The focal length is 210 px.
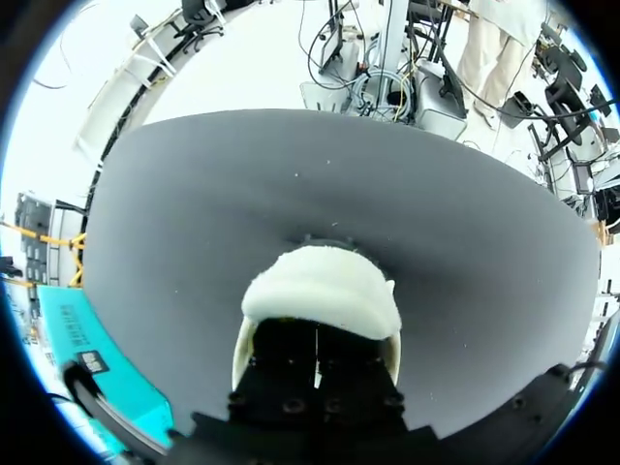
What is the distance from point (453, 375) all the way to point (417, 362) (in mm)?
53

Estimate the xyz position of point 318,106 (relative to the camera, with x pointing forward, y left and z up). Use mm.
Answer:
(827, -18, 566)

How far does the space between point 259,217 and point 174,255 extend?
0.110 meters

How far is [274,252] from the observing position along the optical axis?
16.9cm

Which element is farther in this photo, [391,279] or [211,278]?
[211,278]

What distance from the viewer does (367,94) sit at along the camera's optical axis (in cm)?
83.1

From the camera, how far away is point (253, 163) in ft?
0.620

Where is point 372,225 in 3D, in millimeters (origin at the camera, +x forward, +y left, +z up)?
(162, -47, 2)

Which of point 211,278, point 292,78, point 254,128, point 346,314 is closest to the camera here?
point 346,314

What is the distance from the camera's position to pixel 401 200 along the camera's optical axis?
163mm

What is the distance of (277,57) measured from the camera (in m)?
1.257

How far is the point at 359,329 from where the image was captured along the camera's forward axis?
68 mm

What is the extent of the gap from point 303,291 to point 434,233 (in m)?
0.137

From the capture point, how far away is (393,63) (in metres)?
0.620

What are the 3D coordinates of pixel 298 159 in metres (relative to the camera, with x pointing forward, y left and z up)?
(0.182, 0.014, 0.064)

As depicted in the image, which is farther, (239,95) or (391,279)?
(239,95)

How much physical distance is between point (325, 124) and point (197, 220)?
6.42 inches

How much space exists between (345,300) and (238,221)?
0.142 meters

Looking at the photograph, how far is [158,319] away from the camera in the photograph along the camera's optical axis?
6.79 inches

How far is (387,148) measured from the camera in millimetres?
173

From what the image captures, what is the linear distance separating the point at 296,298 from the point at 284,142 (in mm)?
164

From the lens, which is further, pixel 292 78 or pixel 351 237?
pixel 292 78

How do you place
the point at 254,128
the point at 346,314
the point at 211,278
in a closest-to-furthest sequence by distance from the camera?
1. the point at 346,314
2. the point at 211,278
3. the point at 254,128
